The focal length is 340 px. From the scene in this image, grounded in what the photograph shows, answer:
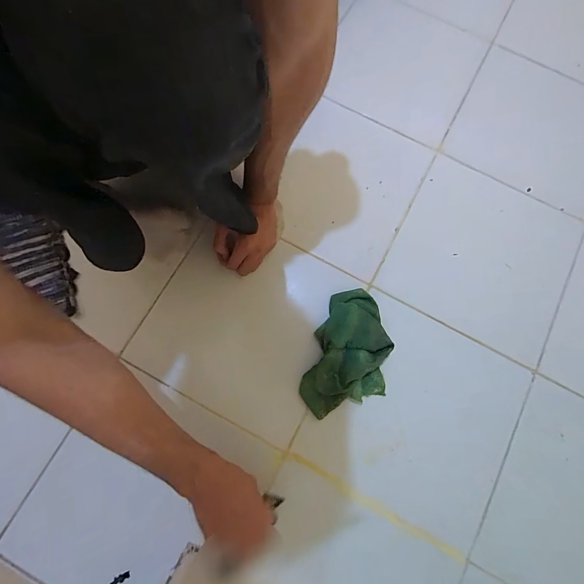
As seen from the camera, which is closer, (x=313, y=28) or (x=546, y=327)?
(x=313, y=28)

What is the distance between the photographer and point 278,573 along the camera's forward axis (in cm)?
45.8

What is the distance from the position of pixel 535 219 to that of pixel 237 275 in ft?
1.714

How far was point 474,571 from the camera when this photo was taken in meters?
0.465

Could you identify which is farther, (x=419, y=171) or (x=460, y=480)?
(x=419, y=171)

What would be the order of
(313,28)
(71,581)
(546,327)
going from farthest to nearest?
(546,327)
(71,581)
(313,28)

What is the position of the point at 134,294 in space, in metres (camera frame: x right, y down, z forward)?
(-0.258, 0.004, 0.549)

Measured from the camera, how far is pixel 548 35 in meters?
0.736

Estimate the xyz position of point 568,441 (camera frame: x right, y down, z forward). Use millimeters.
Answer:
(411, 222, 499)

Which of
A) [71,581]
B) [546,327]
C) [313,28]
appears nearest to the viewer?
[313,28]

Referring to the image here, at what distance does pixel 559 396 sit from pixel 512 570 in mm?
255

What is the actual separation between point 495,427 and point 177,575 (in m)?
0.508

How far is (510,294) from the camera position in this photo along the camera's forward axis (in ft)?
1.852

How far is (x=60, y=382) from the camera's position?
27.5cm

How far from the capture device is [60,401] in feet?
0.934

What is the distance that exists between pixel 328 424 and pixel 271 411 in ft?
0.293

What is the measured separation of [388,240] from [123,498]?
586mm

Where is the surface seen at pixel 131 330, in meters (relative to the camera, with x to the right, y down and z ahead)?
(-0.255, 0.062, 0.532)

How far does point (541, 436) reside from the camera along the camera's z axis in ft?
1.666

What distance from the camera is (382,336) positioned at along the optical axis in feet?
1.663

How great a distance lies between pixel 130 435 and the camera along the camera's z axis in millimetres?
321

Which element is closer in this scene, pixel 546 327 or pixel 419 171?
pixel 546 327

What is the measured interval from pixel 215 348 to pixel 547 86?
0.896 meters
